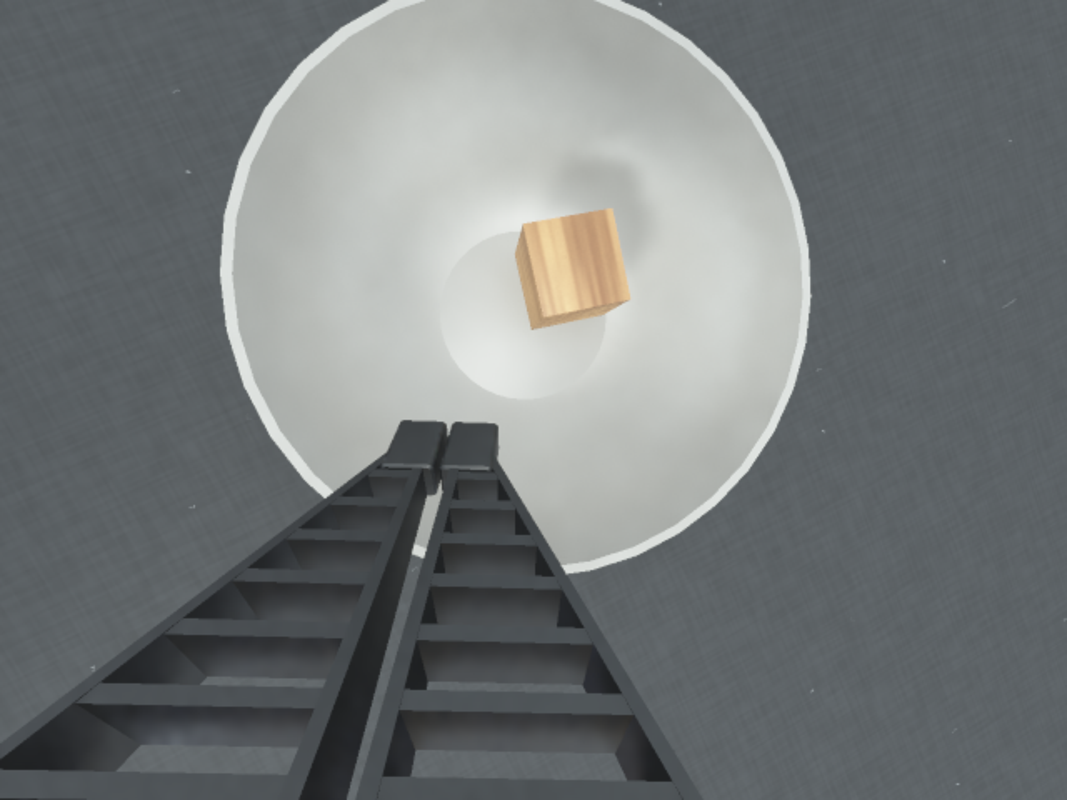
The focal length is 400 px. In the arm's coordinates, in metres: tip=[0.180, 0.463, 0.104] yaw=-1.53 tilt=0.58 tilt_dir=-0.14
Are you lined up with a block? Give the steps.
Block: at (571, 267)
Spot straight below the gripper: (464, 411)
Offset right in the image ≈ 0.036 m
Offset up in the image ≈ 0.054 m
Image right, in the arm's axes = (cos(yaw), sin(yaw)) = (cos(-1.53), sin(-1.53)) = (0.041, -0.999)
Image up, in the arm's axes = (-sin(yaw), cos(yaw)) = (0.999, 0.041)
Move = offset right × image right + offset up × image up = 0.036 × (0.041, -0.999) + 0.054 × (0.999, 0.041) = (0.055, -0.034) m
New position = tip + move = (0.180, 0.463) + (0.055, -0.034) = (0.235, 0.429) m
Length of the move = √(0.055² + (-0.034)²) = 0.065 m
Lined up (within 0.02 m)? 0.065 ≥ 0.02, so no
